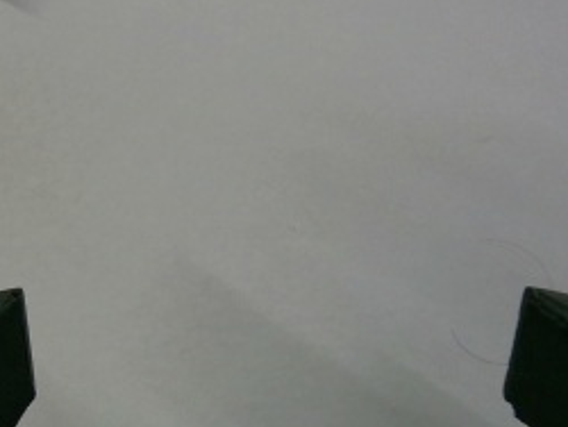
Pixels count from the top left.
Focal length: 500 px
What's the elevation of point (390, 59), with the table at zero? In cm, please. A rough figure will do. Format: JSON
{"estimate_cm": 0}
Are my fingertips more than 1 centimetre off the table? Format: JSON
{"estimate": true}
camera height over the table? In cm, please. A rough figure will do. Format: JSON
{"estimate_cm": 13}
